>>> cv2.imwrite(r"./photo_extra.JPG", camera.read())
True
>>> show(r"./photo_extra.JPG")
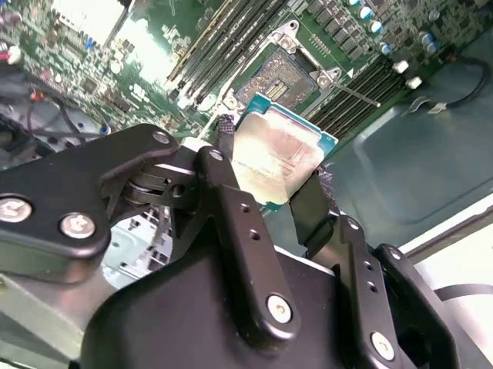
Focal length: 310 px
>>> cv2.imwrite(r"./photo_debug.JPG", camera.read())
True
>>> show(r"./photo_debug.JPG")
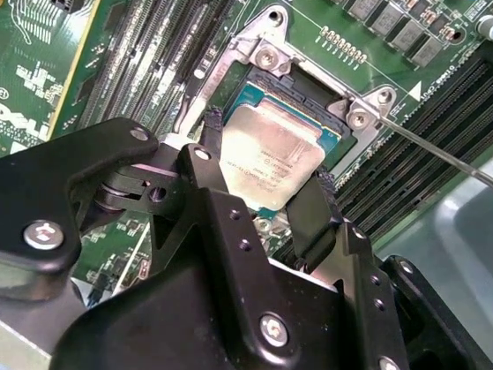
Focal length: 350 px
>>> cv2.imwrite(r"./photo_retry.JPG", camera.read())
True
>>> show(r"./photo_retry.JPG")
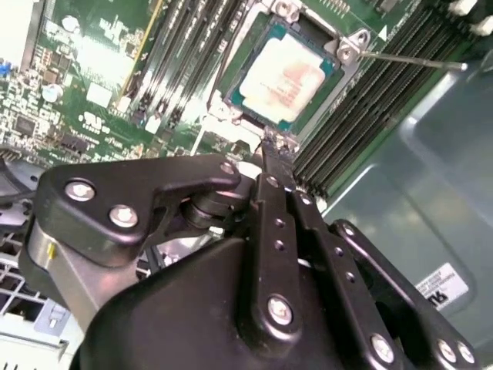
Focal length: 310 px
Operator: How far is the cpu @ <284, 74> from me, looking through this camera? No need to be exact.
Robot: 7 in
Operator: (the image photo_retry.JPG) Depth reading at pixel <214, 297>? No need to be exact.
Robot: 3 in
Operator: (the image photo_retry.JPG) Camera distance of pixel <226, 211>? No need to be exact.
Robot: 4 in
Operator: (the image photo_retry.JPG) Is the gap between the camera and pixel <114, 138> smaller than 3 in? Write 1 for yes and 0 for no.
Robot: 0
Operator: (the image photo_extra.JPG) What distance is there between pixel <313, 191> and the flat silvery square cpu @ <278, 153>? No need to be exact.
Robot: 1 in
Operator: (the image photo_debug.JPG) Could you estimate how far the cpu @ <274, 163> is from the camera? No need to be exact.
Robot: 6 in
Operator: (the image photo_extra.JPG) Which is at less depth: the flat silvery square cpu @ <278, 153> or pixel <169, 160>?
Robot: pixel <169, 160>
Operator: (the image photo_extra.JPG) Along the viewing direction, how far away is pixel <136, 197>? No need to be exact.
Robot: 4 in
